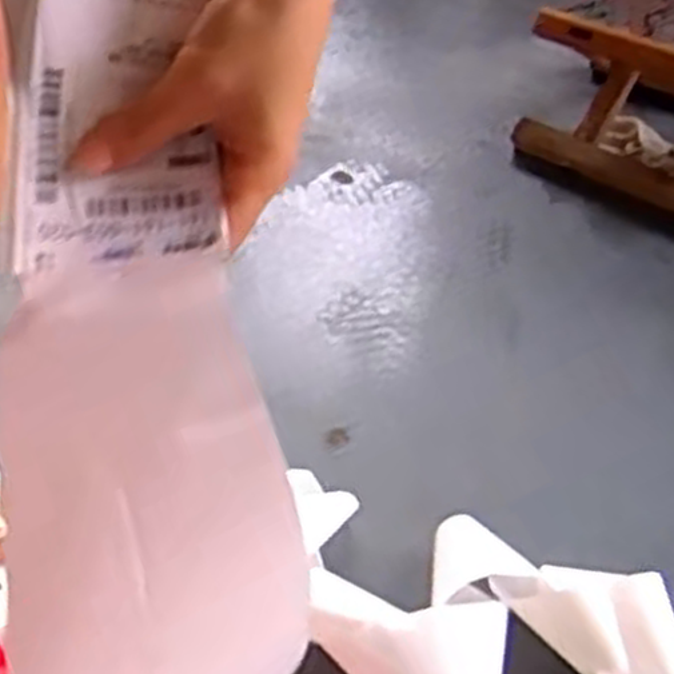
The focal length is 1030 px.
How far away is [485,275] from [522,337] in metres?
0.09

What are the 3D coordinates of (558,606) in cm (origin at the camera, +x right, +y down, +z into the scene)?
(14.5, 17.3, 71.3)

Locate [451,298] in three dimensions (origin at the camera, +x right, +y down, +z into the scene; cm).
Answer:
(10.5, -3.8, 94.6)

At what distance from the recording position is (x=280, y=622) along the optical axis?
256 mm

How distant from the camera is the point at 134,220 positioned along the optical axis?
394mm

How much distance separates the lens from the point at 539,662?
0.71 meters

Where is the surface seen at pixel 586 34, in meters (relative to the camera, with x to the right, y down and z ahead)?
(0.241, -0.293, 0.966)

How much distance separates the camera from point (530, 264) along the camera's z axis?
0.97m

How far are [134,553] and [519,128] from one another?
91.8 cm

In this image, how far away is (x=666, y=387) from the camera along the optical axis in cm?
87.0

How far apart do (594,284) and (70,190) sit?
0.66m

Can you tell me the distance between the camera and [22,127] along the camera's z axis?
380 mm

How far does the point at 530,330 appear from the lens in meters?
0.92

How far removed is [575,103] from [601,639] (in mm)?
709

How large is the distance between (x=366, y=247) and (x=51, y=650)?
0.77m

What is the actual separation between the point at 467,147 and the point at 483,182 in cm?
6.6

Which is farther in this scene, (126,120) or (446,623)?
(446,623)

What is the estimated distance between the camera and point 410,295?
3.106 ft

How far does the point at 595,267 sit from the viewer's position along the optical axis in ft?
3.20

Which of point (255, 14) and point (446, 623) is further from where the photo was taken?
point (446, 623)
